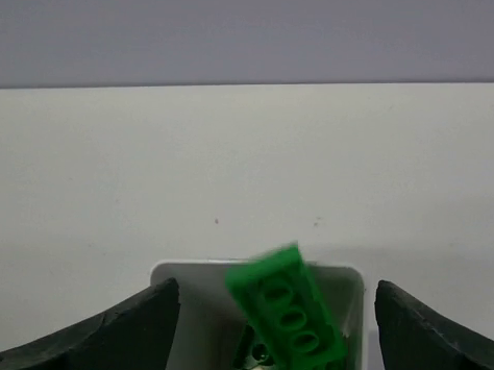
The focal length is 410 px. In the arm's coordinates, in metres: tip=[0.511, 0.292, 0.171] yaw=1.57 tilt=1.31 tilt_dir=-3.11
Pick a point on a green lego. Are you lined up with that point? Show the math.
Green lego: pixel (254, 362)
Spot straight below the gripper: (279, 300)
Offset right in the image: about -0.024 m
Offset up in the image: about -0.012 m
Image right, in the arm's axes = (cos(yaw), sin(yaw)) = (cos(1.57), sin(1.57)) = (0.001, 1.000)
Image up, in the arm's axes = (-sin(yaw), cos(yaw)) = (-1.000, 0.001)
Move = offset right * image right + offset up * image up = -0.024 * (0.001, 1.000) + (-0.012) * (-1.000, 0.001) = (0.012, -0.024) m
Goal = tip + move = (0.511, 0.292) + (0.012, -0.024) = (0.523, 0.268) m
Distance to move = sqrt(0.012^2 + (-0.024)^2) = 0.027 m
Lined up (within 0.02 m)? 0.027 >= 0.02, so no
